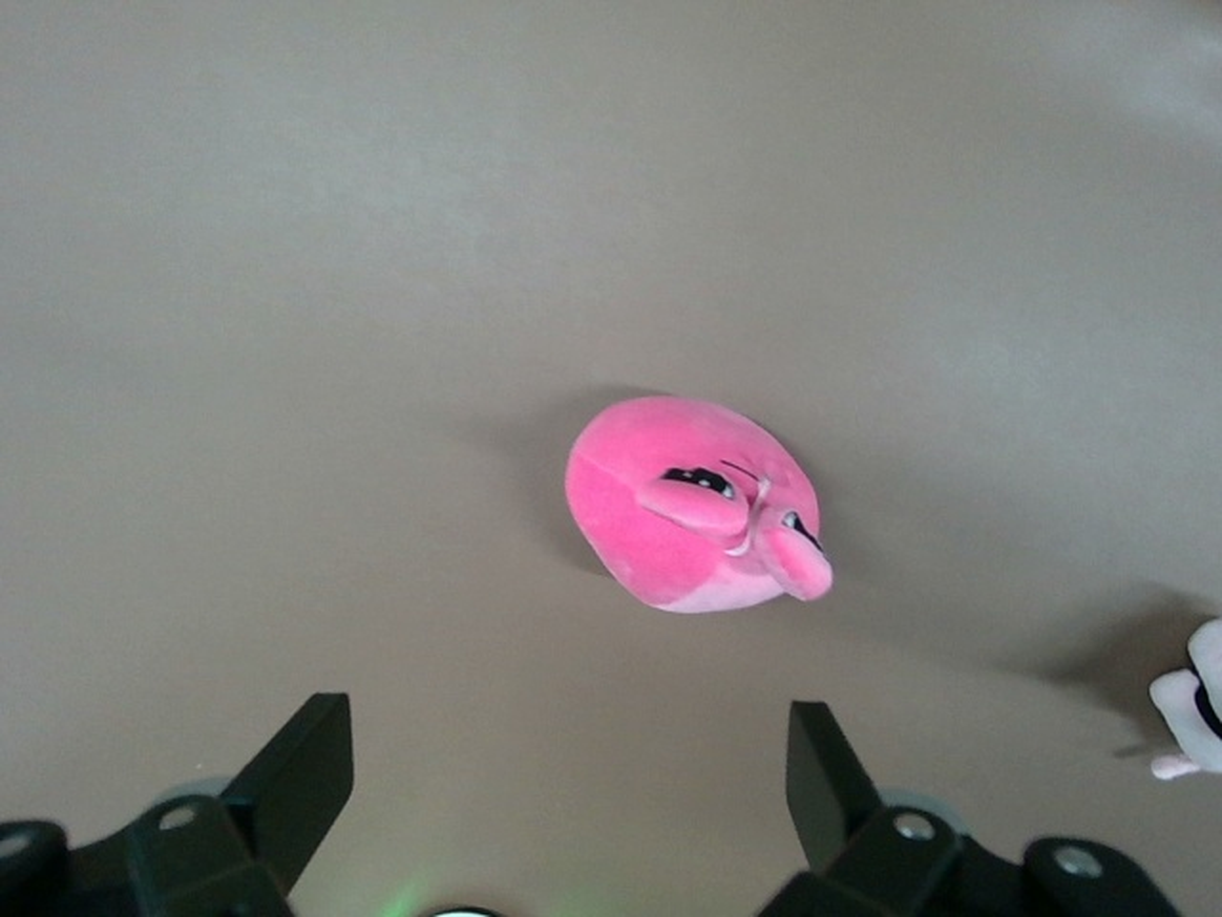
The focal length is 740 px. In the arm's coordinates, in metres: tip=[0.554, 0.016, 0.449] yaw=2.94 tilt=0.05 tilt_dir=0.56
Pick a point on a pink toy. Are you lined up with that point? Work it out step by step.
Pink toy: at (697, 511)
Where the gripper would land: (619, 499)
Gap right in the image ≈ 0.047 m
Gap up in the image ≈ 0.005 m
Image right, in the arm's axes = (cos(yaw), sin(yaw)) = (cos(2.94), sin(2.94)) = (-0.980, 0.200)
Image up, in the arm's axes = (-sin(yaw), cos(yaw)) = (-0.200, -0.980)
Move = gap right × image right + gap up × image up = 0.047 × (-0.980, 0.200) + 0.005 × (-0.200, -0.980) = (-0.047, 0.005) m
Goal = tip + move = (0.554, 0.016) + (-0.047, 0.005) = (0.507, 0.021) m
Length of the move = √((-0.047)² + 0.005²) = 0.047 m
Lined up (within 0.02 m)? 0.047 ≥ 0.02, so no
